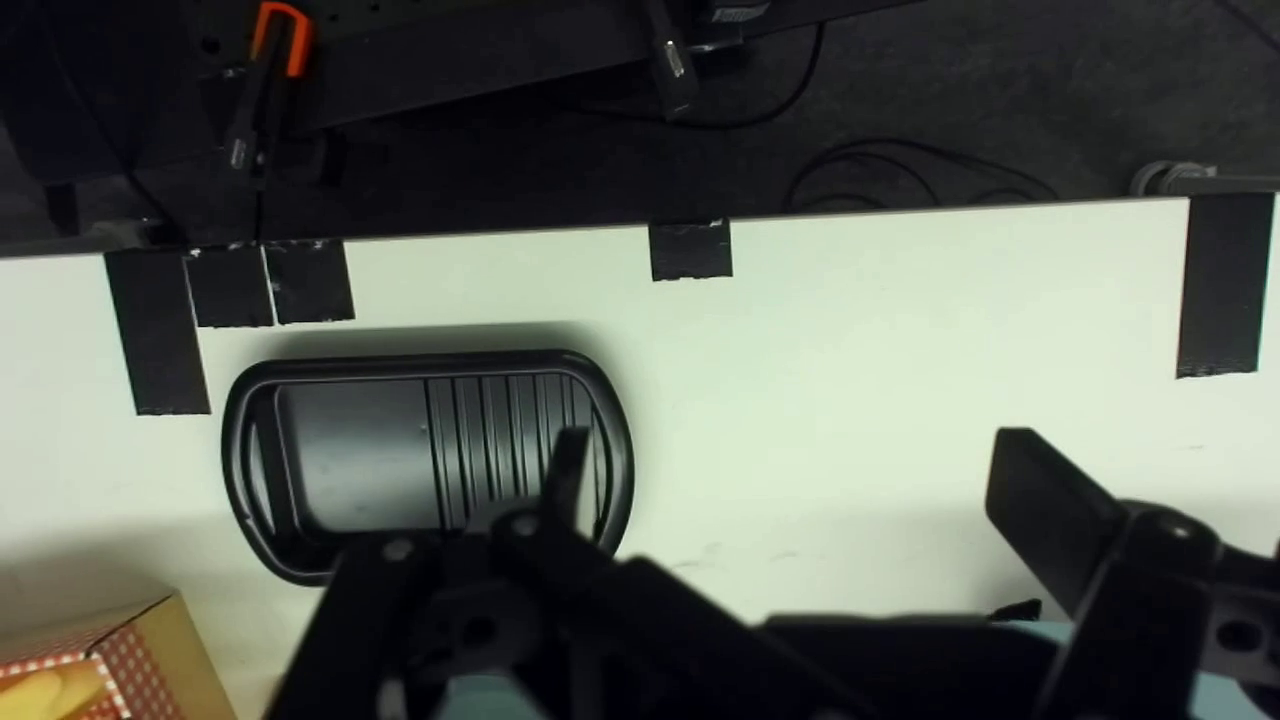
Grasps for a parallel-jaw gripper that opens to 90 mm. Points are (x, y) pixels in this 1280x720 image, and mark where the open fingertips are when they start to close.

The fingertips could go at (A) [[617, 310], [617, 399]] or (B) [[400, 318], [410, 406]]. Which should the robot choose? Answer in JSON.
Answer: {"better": "B", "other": "finger_hits_object"}

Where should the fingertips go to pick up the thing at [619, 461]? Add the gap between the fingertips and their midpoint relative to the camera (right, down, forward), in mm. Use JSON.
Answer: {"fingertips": [[425, 334], [431, 387]], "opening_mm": 35, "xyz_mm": [-138, -1, 471]}

